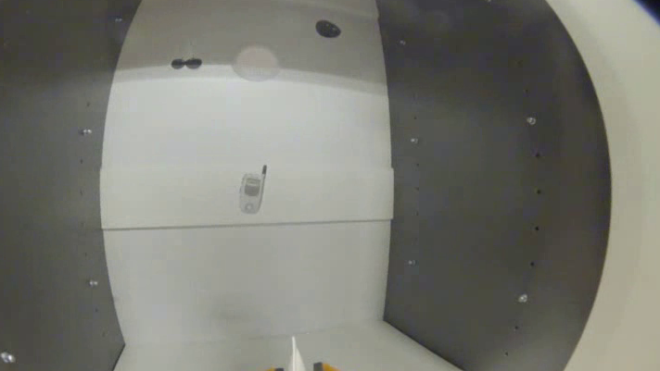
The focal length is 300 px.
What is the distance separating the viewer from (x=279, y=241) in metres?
0.31

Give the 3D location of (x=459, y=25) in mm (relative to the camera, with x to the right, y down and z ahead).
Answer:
(139, -197, 247)

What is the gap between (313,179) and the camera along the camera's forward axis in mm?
330

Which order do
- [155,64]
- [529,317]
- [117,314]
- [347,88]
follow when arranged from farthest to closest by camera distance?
[347,88], [155,64], [117,314], [529,317]

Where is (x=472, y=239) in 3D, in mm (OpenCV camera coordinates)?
(132, 51, 246)

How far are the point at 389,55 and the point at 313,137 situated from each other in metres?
0.18

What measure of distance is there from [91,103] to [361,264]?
362 mm

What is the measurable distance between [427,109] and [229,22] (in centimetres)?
27.2

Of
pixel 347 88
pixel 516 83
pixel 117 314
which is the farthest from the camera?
pixel 347 88

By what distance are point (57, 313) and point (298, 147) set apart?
0.29 meters

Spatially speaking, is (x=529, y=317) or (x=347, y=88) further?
(x=347, y=88)

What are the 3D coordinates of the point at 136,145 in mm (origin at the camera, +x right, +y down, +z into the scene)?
(-197, -55, 258)

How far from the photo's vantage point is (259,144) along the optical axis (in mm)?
311

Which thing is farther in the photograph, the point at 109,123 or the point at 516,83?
the point at 109,123

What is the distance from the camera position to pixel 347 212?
0.34m

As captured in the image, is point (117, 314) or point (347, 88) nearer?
point (117, 314)

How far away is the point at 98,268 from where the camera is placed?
21.2cm

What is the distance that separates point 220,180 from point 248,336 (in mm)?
206

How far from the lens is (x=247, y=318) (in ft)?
0.95

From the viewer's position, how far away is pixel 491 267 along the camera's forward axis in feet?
0.72

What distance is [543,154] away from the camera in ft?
0.59

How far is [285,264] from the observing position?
311 mm

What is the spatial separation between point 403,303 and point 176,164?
1.049 ft
